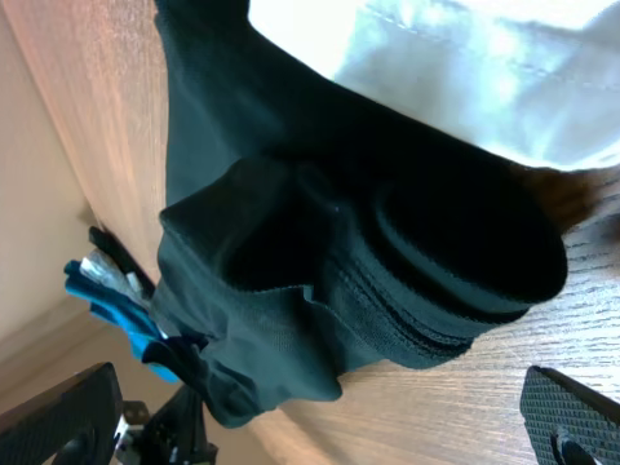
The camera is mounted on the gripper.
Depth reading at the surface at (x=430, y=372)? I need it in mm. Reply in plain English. Its depth is about 177mm.
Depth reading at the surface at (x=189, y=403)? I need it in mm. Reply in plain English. Its depth is about 484mm.
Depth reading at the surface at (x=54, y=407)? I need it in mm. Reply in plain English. Its depth is about 73mm.
